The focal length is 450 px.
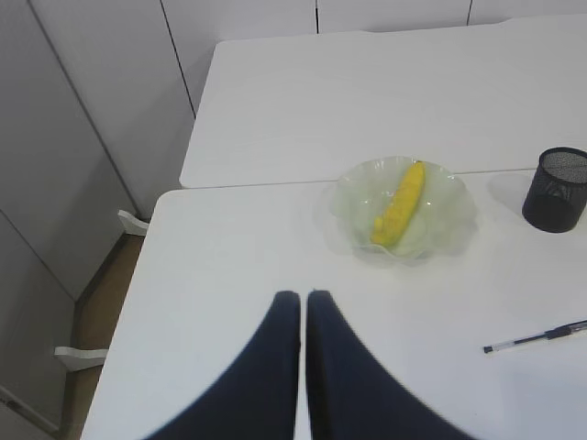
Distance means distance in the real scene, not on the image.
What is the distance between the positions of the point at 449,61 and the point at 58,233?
118.4 cm

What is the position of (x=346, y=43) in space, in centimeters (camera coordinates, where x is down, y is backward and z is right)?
(-42.2, -117.9, 13.6)

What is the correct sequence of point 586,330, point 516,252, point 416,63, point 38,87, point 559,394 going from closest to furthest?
point 559,394 → point 586,330 → point 516,252 → point 416,63 → point 38,87

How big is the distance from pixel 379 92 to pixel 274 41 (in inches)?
14.76

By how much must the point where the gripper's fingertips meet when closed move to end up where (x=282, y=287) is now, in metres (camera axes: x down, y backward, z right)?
(0.089, -0.542, -0.019)

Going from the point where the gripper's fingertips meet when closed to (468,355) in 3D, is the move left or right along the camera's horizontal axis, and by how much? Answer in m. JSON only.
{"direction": "right", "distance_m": 0.216}

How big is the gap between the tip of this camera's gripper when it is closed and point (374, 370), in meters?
0.041

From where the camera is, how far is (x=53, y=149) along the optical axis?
1306 millimetres

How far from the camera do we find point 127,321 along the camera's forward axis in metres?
0.643

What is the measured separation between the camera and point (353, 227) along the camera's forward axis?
0.714 metres

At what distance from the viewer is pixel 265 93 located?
1.045 metres

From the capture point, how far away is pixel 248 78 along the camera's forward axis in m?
1.101

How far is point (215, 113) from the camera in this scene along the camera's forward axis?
1.008 metres

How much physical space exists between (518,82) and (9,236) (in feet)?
4.213

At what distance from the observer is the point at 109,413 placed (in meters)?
0.555

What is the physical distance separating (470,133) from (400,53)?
343 mm

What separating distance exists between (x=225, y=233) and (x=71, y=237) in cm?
88.0

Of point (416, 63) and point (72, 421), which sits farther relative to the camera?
point (72, 421)

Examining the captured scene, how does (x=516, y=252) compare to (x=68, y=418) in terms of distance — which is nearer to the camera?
(x=516, y=252)

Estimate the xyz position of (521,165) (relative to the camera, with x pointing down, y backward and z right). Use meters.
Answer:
(-0.071, -0.805, 0.402)

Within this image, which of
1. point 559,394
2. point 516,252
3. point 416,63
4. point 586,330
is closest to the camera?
point 559,394

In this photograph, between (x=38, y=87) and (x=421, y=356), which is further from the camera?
(x=38, y=87)

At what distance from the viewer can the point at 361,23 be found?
47.61 inches

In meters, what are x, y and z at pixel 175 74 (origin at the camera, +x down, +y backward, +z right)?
(-0.385, -1.331, -0.348)

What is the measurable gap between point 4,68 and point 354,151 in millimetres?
898

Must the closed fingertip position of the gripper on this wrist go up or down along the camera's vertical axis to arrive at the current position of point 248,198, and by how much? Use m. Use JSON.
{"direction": "up", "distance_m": 0.044}

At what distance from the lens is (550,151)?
2.228 feet
